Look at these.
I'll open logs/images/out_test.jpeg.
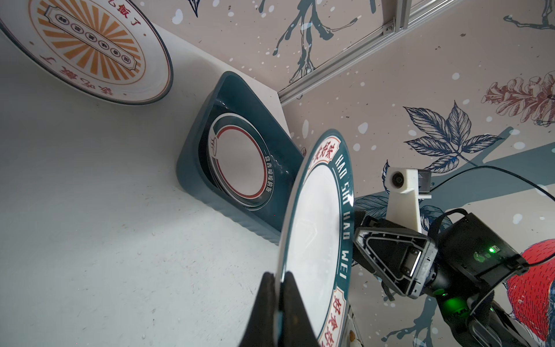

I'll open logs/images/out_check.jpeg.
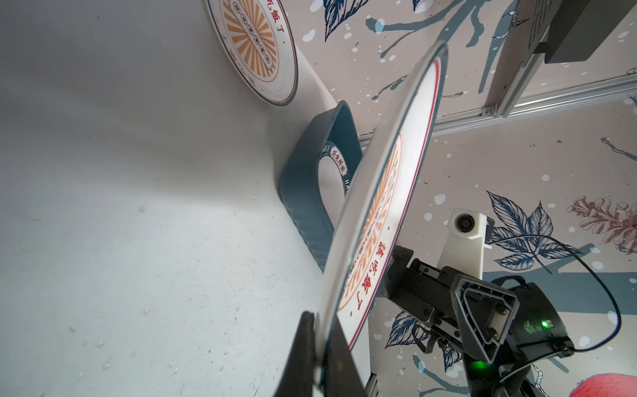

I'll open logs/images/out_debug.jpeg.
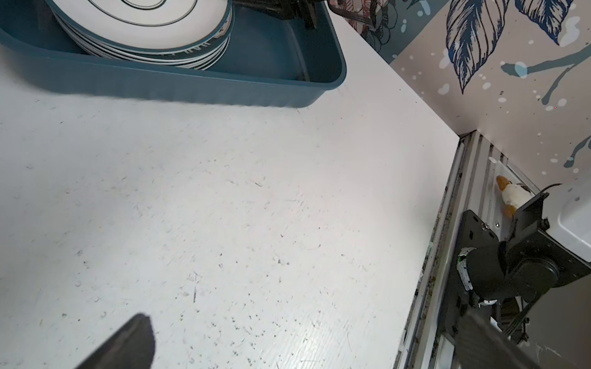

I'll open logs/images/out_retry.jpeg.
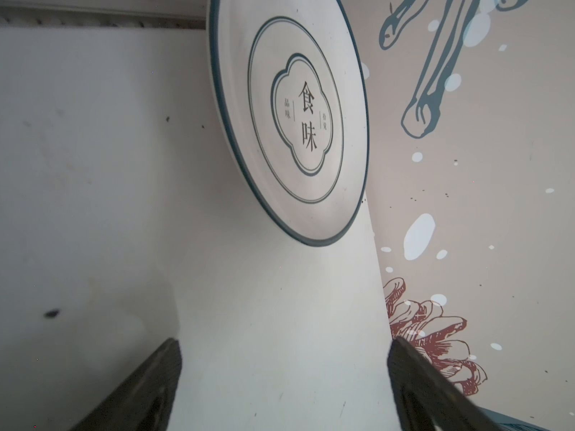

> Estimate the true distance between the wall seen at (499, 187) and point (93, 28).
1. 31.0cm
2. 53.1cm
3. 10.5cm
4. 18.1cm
1
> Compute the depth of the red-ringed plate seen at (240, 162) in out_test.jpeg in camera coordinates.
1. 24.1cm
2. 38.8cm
2
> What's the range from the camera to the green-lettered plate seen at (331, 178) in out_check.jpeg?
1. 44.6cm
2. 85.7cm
1
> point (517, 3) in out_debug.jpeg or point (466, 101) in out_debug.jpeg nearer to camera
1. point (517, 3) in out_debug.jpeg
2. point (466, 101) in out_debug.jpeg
1
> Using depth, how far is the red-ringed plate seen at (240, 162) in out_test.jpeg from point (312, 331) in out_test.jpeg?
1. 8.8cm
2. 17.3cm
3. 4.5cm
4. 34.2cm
4
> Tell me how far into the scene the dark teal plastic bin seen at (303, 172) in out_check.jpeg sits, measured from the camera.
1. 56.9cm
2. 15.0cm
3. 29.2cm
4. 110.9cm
3
